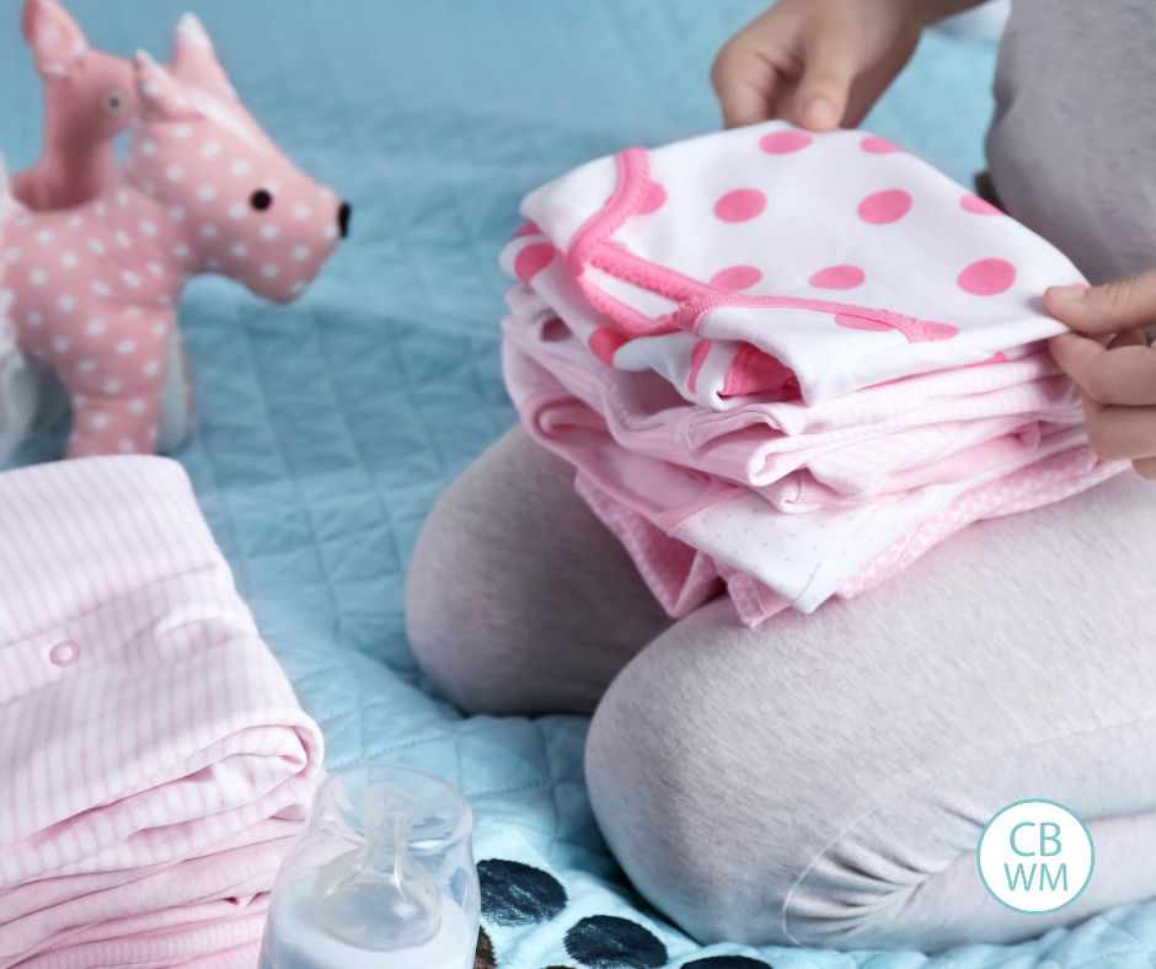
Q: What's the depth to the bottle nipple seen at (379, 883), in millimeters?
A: about 699 millimeters
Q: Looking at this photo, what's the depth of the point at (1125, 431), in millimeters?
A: about 835 millimeters
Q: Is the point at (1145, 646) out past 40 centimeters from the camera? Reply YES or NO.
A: YES
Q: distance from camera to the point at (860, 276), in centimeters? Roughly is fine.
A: about 89 centimeters
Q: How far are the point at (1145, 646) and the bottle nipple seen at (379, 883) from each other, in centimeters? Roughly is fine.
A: about 33 centimeters
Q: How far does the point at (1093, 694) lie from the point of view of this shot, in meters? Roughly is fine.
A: about 0.85 meters
